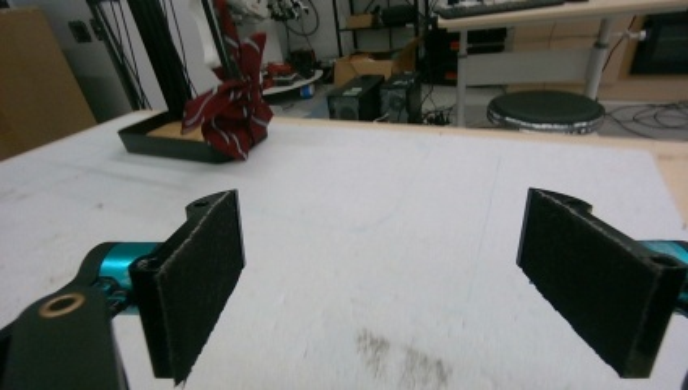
The camera sees the surface at x=390, y=116 at a depth of one hundred eighty-four centimetres.
The distance between the lens and the surface at x=607, y=286 is seven centimetres.
The surface at x=649, y=93 appears at a camera distance of two hundred six centimetres.
In camera coordinates, the surface at x=403, y=208 has a depth of thirty centimetres.
Behind the surface at x=516, y=95, at a greater camera distance, sits the surface at x=645, y=103, by ninety-one centimetres.
The distance from the surface at x=645, y=103 to the surface at x=516, y=95 is one hundred fifty-four centimetres.
The surface at x=607, y=286 lies at a distance from the surface at x=403, y=208 of about twenty-two centimetres.
